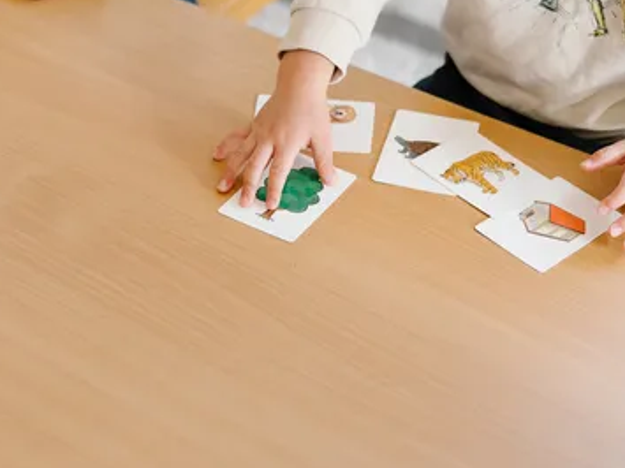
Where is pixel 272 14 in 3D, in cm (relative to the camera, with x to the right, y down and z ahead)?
(-9, -49, 278)

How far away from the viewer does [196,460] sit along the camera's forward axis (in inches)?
41.1

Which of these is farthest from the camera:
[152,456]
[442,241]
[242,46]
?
[242,46]

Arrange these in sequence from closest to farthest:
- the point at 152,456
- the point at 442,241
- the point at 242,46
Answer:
1. the point at 152,456
2. the point at 442,241
3. the point at 242,46

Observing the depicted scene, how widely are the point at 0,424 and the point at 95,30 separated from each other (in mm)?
603

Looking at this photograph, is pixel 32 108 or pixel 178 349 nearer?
pixel 178 349

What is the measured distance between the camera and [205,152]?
1.34 m

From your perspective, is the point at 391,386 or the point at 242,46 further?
the point at 242,46

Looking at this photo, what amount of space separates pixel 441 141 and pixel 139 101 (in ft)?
1.12

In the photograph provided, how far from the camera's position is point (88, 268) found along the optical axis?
1202 millimetres

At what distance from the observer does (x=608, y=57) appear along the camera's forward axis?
1.50 metres

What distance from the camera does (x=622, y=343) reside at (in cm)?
116

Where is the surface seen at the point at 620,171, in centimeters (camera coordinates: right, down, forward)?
(33, -7, 135)

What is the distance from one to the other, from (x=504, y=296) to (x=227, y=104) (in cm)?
41

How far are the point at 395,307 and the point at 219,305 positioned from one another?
167 mm

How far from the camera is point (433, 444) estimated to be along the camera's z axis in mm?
1069

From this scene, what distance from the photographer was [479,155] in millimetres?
1354

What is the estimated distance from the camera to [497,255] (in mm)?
1241

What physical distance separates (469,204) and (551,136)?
390 millimetres

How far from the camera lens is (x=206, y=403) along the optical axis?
3.57 feet

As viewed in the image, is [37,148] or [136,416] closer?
[136,416]

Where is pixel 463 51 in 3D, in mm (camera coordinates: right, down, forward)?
(198, -239, 1635)

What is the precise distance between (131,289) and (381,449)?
29cm
